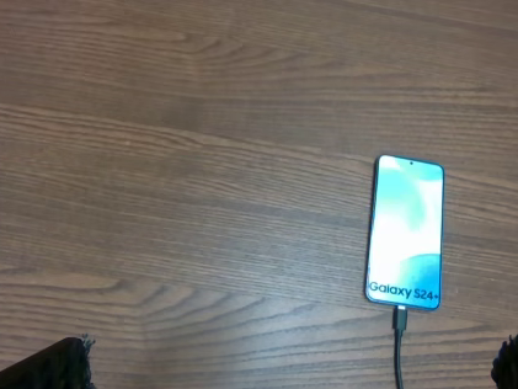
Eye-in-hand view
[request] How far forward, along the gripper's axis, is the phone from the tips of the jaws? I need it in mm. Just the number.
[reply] 296
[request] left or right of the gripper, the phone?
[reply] right
